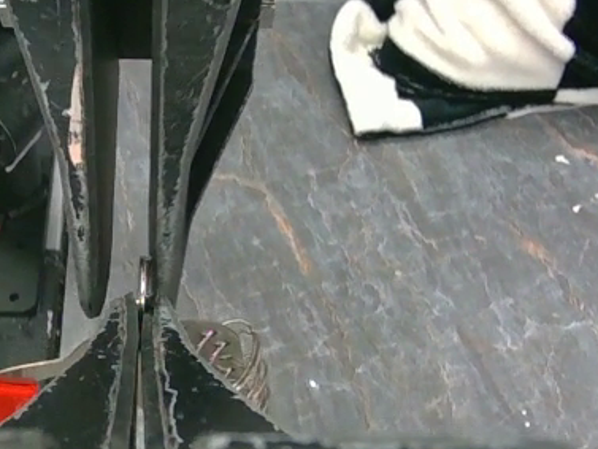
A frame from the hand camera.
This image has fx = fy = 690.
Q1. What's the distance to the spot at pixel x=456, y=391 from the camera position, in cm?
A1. 45.9

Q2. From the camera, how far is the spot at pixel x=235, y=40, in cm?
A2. 16.2

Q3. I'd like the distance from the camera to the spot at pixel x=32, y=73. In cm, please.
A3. 13.9

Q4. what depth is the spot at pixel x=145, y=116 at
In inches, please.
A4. 21.0

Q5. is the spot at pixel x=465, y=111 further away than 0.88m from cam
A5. no

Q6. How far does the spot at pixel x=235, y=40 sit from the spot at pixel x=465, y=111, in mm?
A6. 446

